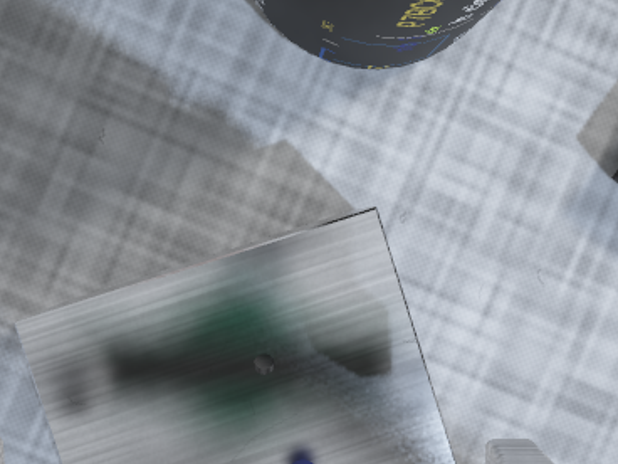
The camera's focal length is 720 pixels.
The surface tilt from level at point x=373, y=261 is 0°.
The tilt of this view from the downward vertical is 4°.
